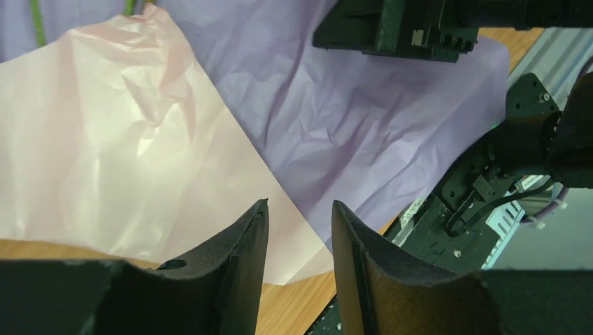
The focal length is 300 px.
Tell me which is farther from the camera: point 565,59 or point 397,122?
point 565,59

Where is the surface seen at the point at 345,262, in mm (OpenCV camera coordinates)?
(14, 30, 97)

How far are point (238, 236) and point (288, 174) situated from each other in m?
0.178

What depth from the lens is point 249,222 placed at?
0.356 feet

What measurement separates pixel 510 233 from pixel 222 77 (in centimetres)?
36.0

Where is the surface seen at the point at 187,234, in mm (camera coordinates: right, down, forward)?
(-95, 53, 250)

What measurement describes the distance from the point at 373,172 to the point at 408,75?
0.101 metres

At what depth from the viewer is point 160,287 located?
40mm

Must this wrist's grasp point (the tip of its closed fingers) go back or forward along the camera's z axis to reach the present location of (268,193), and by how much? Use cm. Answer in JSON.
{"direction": "forward", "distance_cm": 11.8}

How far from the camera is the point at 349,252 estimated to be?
9.1 centimetres

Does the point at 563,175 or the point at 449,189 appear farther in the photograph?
the point at 449,189

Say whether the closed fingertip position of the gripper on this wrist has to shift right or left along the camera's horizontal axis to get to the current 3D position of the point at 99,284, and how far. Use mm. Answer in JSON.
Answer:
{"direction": "left", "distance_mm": 20}

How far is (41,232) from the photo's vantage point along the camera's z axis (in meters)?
0.219

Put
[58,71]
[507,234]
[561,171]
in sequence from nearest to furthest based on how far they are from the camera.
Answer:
[58,71] → [561,171] → [507,234]

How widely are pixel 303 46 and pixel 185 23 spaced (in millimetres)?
100

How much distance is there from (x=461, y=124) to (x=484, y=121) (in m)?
0.042

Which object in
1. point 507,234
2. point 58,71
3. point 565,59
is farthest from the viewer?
point 565,59

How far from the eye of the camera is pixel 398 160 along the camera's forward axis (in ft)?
0.906

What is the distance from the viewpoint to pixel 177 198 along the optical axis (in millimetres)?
248

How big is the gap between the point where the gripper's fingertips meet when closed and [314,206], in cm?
11.6

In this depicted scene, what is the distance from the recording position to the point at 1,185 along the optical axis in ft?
0.688

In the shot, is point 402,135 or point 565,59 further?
point 565,59

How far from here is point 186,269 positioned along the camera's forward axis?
0.220 ft

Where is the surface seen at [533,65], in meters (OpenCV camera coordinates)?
(0.288, -0.132, 0.372)

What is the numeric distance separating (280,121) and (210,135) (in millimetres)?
61

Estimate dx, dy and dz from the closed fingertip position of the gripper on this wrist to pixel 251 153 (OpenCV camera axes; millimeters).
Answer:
(-43, -33, 115)

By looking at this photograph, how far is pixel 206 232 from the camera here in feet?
0.834
